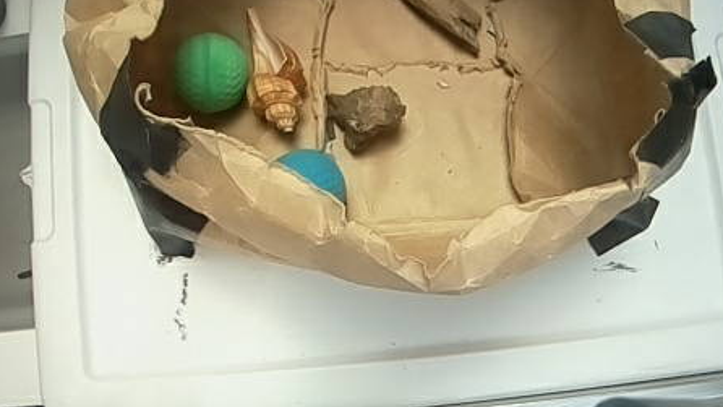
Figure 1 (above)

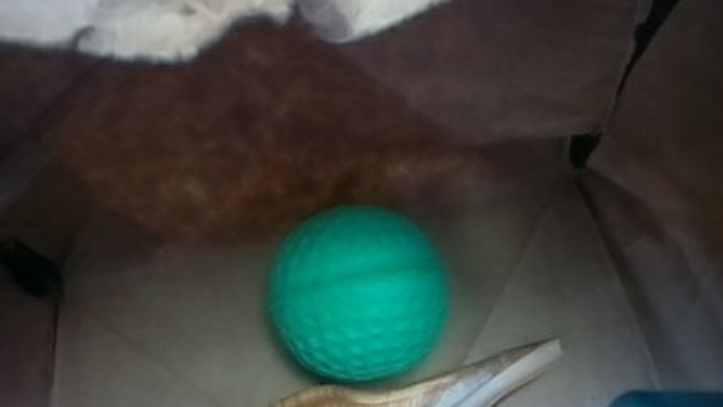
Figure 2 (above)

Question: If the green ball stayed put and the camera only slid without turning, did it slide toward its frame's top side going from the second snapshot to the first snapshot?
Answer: no

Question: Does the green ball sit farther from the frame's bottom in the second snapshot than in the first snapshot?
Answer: no

